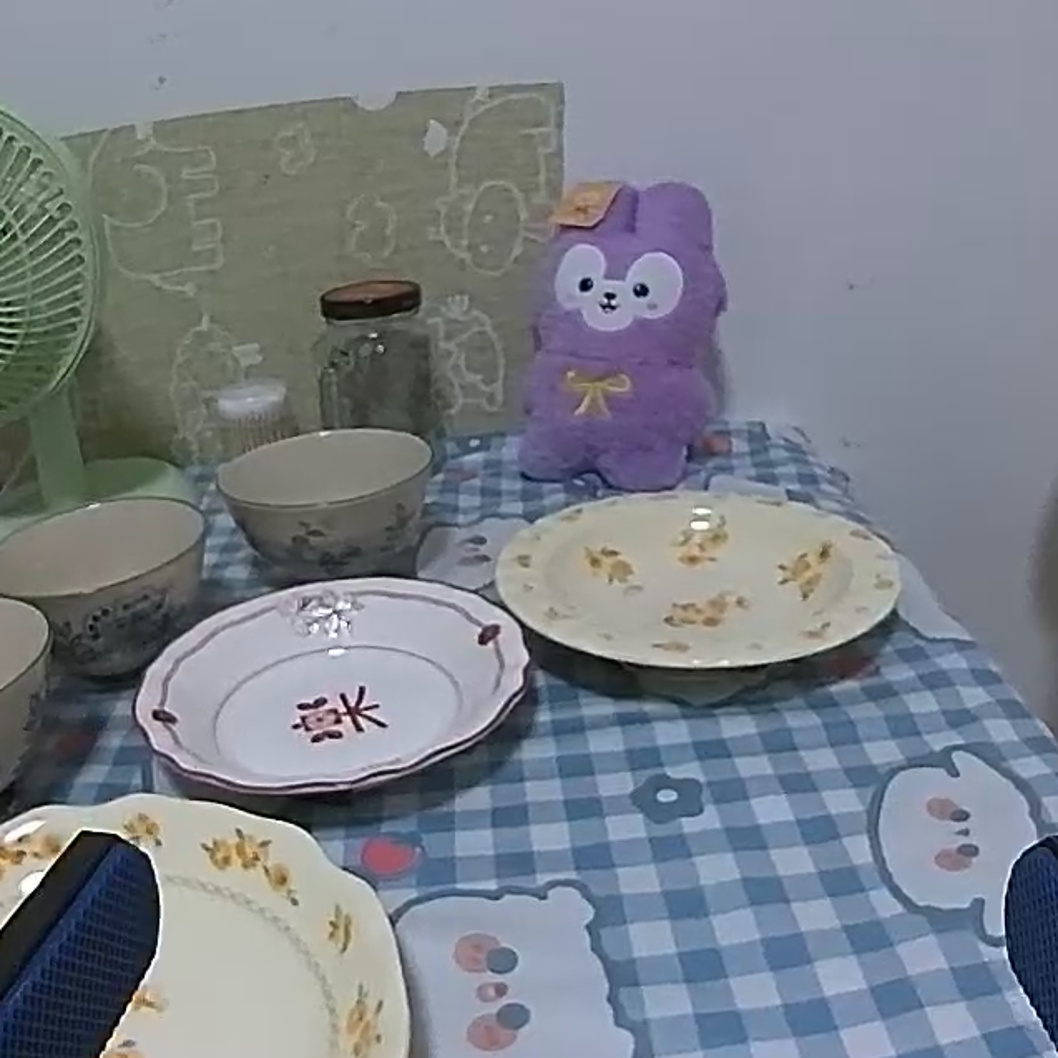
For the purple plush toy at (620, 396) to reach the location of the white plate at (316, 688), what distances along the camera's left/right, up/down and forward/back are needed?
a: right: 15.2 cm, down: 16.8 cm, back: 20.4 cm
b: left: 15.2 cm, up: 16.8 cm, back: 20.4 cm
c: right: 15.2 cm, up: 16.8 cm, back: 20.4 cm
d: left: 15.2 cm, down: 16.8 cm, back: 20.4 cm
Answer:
d
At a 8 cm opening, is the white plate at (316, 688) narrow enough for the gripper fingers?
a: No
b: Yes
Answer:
a
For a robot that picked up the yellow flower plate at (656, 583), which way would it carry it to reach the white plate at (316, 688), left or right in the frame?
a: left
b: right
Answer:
a
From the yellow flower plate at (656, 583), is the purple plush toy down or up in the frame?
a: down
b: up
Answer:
b
